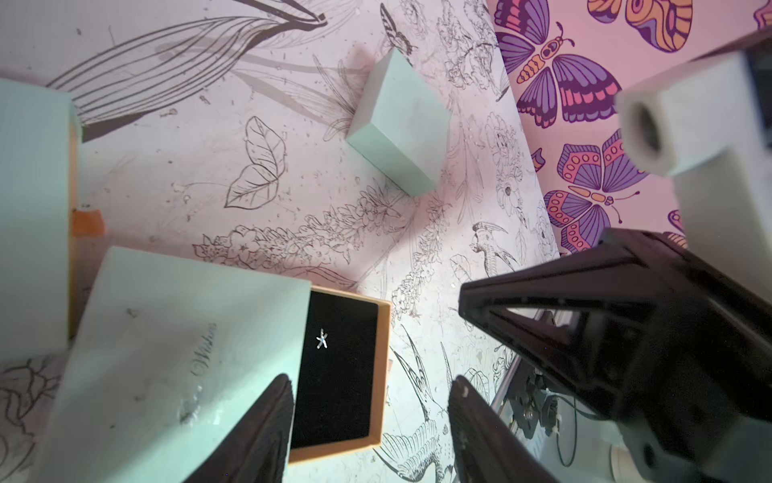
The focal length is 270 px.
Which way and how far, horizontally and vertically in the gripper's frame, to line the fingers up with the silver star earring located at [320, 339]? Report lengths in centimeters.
Left 3.3 centimetres / down 4.5 centimetres.

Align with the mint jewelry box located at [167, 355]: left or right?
Left.

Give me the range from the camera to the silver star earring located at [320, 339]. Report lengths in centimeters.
17.4 centimetres.

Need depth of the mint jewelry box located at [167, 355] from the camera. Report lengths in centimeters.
11.4 centimetres.

